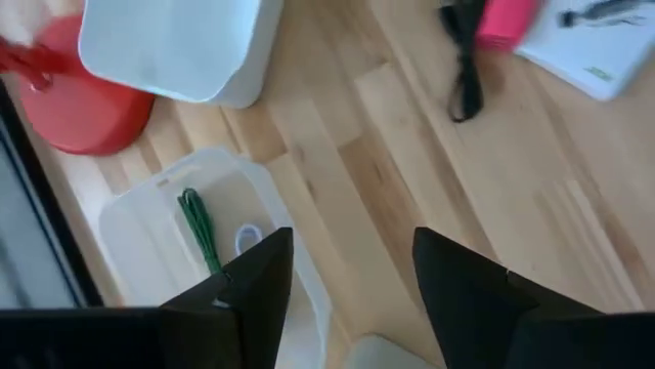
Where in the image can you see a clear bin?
[154, 242]

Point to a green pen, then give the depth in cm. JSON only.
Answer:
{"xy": [199, 228], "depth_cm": 33.9}

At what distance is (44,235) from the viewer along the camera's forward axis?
37.4 cm

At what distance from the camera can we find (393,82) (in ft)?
1.021

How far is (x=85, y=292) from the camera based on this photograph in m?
0.375

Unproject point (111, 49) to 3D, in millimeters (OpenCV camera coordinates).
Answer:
(-194, -122, 291)

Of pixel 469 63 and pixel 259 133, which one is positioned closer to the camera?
pixel 469 63

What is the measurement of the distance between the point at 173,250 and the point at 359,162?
226 millimetres

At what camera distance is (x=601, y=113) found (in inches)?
11.03

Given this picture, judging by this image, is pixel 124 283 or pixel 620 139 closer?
pixel 620 139

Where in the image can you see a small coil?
(246, 239)

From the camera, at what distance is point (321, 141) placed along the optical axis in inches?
12.89

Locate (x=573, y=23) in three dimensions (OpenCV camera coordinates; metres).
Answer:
(0.198, -0.134, 0.267)

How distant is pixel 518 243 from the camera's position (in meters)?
0.299

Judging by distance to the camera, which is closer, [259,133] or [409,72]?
[409,72]

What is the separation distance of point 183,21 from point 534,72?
0.336 metres

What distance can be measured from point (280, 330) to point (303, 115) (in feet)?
0.868

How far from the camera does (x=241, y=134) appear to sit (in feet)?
1.126

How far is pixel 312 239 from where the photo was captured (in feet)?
1.099

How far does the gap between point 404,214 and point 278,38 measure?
21.4cm
